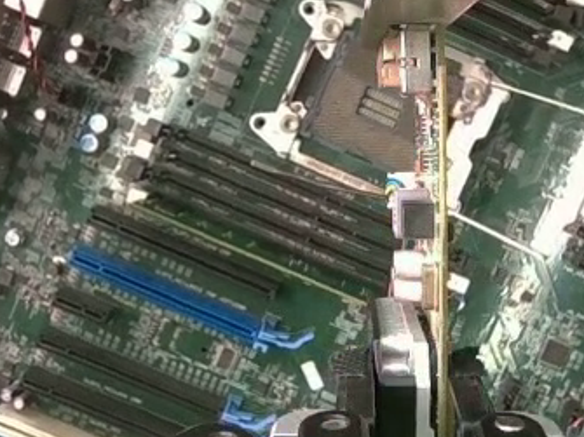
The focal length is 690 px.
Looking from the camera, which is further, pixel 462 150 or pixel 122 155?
pixel 122 155

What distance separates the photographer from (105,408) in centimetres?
33.3

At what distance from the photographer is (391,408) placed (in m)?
0.14

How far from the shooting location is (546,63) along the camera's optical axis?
0.910ft

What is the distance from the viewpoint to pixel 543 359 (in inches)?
12.38

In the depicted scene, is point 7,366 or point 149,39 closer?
point 149,39

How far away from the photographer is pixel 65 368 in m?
0.33

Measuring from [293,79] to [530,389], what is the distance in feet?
0.59

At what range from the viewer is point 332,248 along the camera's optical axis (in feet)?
1.02

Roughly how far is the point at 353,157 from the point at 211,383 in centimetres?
12.4

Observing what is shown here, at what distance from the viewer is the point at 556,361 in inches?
12.36

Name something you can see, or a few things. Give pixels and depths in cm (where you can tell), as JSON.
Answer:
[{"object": "gpu", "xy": [415, 218]}, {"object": "processor socket", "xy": [358, 87], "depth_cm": 30.3}]

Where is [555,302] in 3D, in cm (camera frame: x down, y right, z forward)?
(3.9, 12.2, 31.0)

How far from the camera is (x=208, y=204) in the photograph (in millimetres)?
316

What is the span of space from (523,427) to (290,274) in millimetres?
213

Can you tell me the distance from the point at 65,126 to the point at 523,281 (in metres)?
0.22

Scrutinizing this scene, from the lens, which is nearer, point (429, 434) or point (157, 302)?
point (429, 434)

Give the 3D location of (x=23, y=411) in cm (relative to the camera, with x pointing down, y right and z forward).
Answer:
(8.7, -12.1, 33.3)
